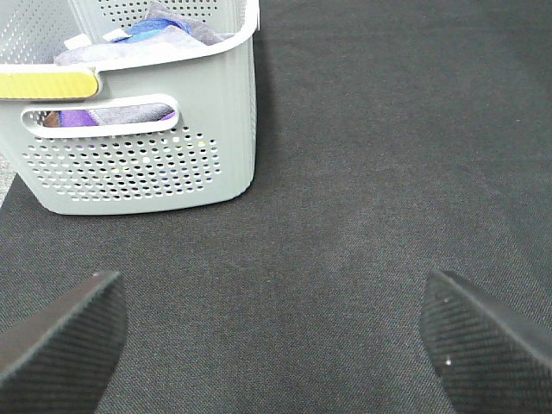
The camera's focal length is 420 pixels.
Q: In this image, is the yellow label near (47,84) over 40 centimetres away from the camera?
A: no
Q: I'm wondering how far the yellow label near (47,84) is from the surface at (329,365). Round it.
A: approximately 29 centimetres
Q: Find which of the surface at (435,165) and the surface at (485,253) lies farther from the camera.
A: the surface at (435,165)
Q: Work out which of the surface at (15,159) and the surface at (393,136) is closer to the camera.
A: the surface at (15,159)
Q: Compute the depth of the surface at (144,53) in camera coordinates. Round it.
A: approximately 47 centimetres
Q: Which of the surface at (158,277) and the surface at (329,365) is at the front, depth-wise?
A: the surface at (329,365)
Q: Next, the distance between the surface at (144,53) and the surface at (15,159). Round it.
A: approximately 18 centimetres
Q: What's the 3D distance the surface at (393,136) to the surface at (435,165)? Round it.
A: approximately 6 centimetres
